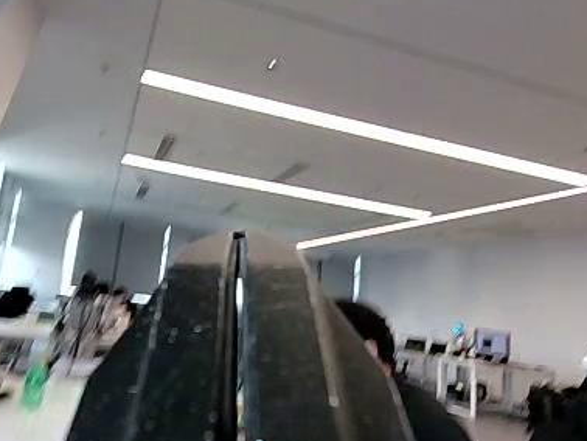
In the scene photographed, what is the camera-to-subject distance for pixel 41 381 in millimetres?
1256

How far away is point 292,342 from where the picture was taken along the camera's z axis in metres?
0.06

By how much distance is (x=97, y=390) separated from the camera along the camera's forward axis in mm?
57

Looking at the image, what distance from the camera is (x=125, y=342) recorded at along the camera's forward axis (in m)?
0.06
